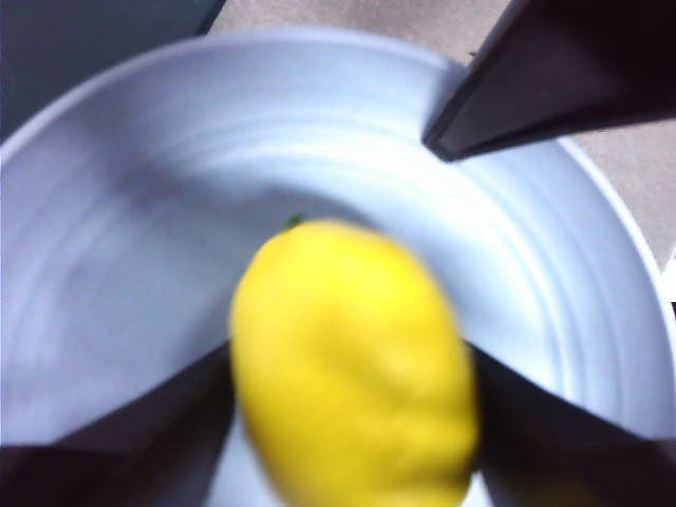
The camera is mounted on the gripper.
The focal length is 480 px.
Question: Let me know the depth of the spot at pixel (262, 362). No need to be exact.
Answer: 0.10 metres

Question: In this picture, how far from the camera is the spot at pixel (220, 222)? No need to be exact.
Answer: 0.16 metres

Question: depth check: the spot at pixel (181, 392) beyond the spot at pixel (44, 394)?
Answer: No

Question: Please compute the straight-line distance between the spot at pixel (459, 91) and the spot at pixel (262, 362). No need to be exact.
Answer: 0.08 metres

